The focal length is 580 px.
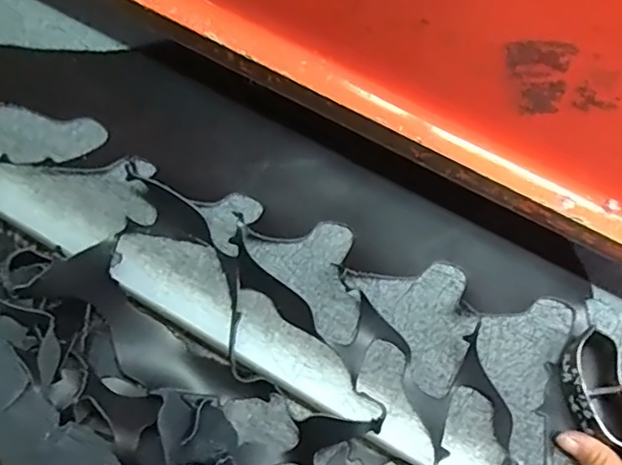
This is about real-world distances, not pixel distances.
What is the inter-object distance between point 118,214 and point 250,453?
0.210m

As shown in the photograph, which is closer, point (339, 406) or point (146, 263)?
point (339, 406)

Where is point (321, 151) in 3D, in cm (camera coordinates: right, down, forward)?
(1.0, -6.4, 48.7)

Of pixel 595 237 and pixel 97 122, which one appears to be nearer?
pixel 595 237

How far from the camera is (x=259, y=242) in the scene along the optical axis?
0.458 metres

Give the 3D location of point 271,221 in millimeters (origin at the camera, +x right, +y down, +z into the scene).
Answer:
(-31, -7, 468)

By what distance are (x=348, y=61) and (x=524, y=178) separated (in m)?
0.152

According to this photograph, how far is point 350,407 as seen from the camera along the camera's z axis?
39.7 cm

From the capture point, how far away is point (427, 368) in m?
0.414

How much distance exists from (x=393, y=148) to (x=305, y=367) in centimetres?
17.5

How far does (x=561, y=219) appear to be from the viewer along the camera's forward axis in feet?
1.301

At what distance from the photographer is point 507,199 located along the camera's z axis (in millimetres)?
410

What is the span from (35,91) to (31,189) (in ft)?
0.315

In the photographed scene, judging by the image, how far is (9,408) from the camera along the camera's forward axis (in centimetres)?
36.3

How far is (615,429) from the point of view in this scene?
1.218 feet

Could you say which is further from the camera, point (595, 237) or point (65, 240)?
point (65, 240)

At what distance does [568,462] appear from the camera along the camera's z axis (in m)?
0.386

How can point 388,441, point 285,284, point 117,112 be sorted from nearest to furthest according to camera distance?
1. point 388,441
2. point 285,284
3. point 117,112

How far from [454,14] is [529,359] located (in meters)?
0.245

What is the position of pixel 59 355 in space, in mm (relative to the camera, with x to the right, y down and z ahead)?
(-178, 89, 416)

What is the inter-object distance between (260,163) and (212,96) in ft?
0.219

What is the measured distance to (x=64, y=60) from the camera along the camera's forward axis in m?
0.525

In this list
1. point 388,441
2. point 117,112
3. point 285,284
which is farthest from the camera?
point 117,112
